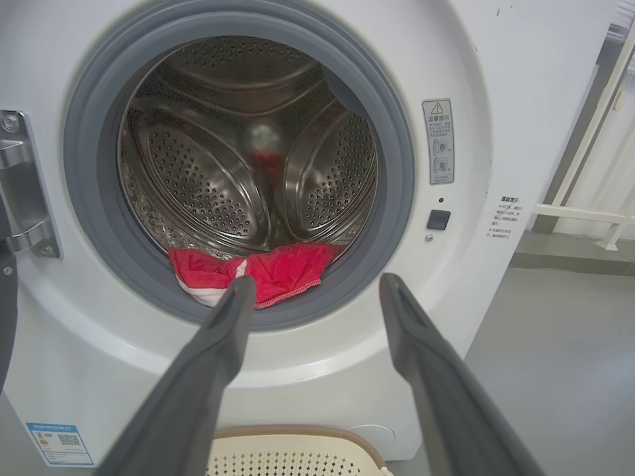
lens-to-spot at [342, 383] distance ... 16.5 inches
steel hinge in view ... yep
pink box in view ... nope
